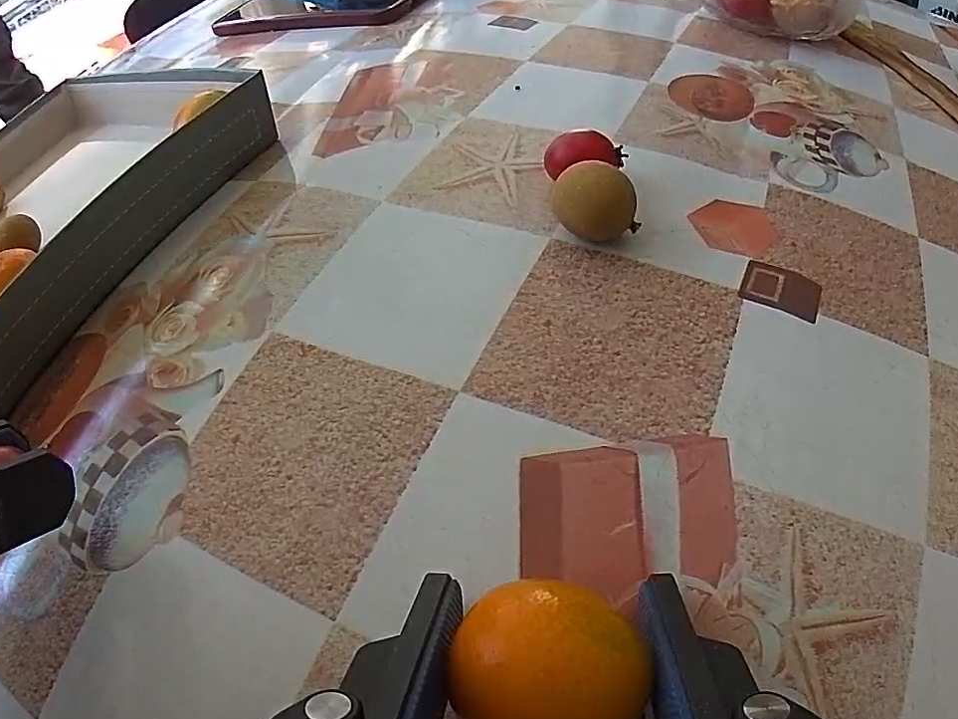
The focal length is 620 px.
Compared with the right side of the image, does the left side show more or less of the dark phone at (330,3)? more
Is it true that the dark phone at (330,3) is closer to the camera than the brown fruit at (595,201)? no
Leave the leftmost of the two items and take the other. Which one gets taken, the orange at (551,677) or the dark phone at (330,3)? the orange
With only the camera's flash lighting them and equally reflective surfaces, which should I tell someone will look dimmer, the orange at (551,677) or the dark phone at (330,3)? the dark phone
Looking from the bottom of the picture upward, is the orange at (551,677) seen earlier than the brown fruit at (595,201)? yes
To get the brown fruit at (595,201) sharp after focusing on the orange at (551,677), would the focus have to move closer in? no
